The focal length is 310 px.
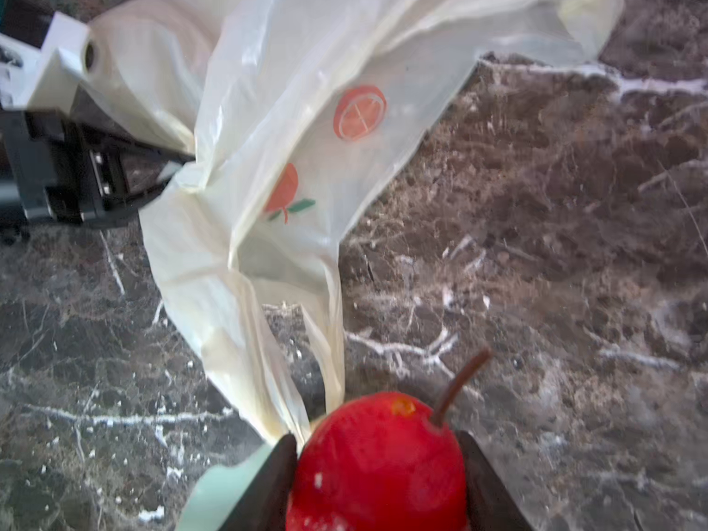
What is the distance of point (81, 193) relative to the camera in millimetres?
227

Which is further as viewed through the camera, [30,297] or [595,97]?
[30,297]

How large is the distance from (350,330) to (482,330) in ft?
0.37

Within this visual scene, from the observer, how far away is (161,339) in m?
0.34

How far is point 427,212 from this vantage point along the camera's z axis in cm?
27.6

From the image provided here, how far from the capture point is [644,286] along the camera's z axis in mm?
219

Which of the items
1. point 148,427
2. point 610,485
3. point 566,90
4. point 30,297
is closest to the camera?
point 610,485

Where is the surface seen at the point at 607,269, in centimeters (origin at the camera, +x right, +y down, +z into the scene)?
(19.5, 0.3, 22.7)

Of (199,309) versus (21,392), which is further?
(21,392)

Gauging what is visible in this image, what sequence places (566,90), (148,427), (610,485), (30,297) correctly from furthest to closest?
(30,297), (148,427), (566,90), (610,485)

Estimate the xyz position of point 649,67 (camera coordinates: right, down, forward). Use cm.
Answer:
(24.0, -15.0, 24.1)

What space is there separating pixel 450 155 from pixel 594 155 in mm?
114

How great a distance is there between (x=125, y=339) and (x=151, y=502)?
0.507ft

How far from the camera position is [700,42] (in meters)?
0.23

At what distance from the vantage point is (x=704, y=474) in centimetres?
19.2

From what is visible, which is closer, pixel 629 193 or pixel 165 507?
pixel 629 193

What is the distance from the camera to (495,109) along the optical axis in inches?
10.73

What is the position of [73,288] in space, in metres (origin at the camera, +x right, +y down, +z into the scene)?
(-0.332, 0.026, 0.388)

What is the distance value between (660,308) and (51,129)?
430mm

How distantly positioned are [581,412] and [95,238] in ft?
1.72

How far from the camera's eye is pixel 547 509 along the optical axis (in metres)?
0.21

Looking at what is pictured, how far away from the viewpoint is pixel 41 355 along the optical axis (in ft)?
1.26
